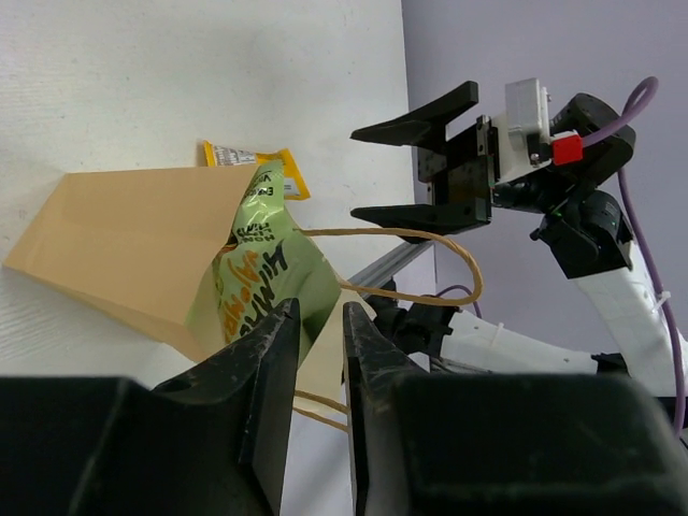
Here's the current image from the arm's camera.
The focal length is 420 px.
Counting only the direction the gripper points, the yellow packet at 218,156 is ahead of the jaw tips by 10.4 in.
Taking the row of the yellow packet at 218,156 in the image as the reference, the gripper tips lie below it.
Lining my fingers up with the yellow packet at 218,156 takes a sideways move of 4.5 in left.
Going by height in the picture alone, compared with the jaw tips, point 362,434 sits lower.
